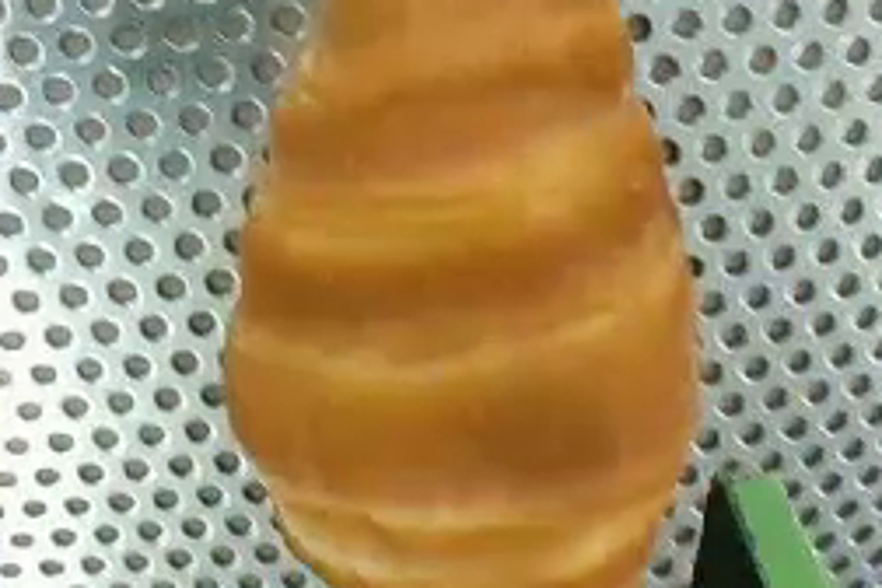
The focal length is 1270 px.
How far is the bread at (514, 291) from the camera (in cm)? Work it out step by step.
Real size ≈ 6.3 cm
Opposite edges: (246, 221), (692, 339)
Size in the image = √((692 - 246)² + (339 - 221)²) = 461 px
Distance = focal length · real size / size in the image = 1270 · 6.3 / 461 = 17.4 cm
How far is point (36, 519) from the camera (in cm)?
22.0
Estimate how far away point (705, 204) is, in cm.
20.1
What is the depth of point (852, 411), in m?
0.216
